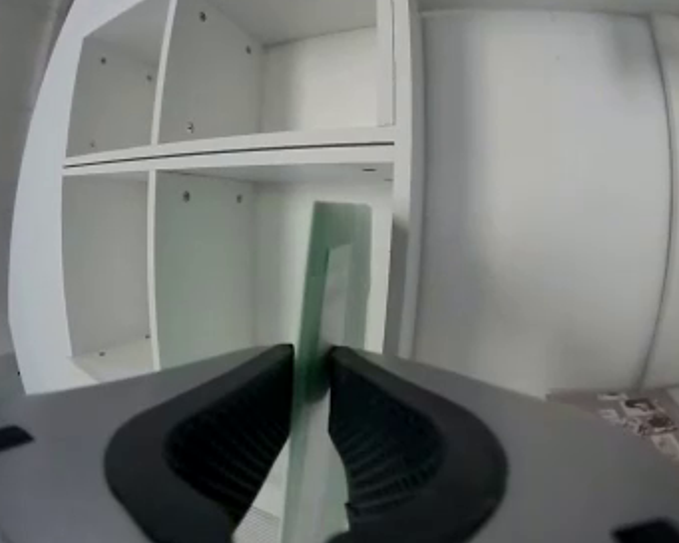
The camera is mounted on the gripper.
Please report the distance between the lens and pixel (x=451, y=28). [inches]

15.9

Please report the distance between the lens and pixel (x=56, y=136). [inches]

34.2

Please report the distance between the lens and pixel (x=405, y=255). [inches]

10.4

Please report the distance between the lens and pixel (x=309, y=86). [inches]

19.7

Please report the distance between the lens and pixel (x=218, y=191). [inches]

18.7

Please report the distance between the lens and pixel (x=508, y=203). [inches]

17.4

